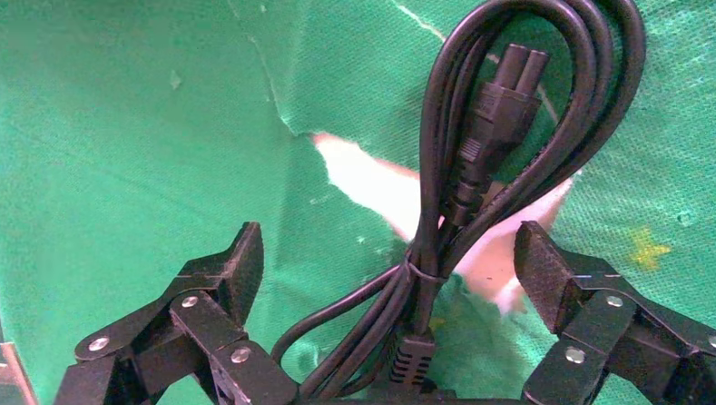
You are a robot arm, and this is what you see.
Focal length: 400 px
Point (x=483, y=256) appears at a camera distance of 6 in.
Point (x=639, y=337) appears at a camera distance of 4 in.
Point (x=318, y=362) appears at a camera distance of 9 in.
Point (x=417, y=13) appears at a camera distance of 6 in.
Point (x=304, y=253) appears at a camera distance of 8 in.
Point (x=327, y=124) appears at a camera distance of 7 in.
